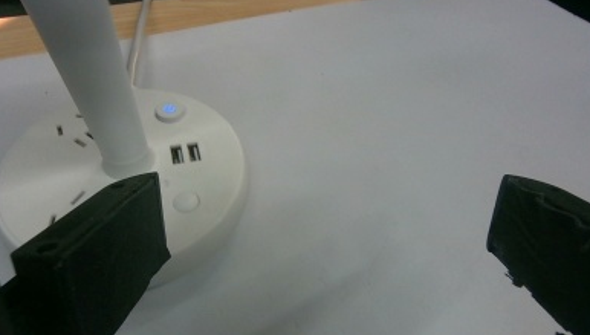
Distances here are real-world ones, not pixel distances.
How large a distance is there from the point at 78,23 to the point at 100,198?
0.061 metres

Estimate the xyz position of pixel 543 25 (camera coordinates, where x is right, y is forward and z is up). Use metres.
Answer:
(0.315, 0.421, 0.180)

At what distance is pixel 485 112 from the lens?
0.288 m

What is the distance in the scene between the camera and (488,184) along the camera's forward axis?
23.6cm

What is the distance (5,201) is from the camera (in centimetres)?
14.3

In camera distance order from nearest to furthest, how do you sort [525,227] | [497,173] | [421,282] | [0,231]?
[525,227], [0,231], [421,282], [497,173]

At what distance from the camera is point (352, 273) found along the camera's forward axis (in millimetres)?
179

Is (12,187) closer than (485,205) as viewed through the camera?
Yes

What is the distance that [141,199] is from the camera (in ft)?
0.261

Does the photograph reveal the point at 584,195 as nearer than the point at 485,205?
No

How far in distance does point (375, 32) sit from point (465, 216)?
21.7 cm

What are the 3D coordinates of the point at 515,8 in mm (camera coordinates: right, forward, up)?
(292, 439, 210)

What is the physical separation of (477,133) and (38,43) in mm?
376

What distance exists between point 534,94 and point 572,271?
32.2 centimetres

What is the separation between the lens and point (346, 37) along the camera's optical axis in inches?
12.93

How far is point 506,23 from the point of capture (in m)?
0.407

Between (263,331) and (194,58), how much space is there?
216 mm

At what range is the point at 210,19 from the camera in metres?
0.344

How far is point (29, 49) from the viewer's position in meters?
0.278

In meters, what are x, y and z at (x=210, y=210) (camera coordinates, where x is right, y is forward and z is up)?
(-0.040, 0.156, -0.020)

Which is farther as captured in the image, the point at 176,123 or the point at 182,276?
the point at 176,123

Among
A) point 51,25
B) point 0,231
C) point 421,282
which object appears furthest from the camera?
point 421,282

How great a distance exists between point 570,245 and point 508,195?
18mm
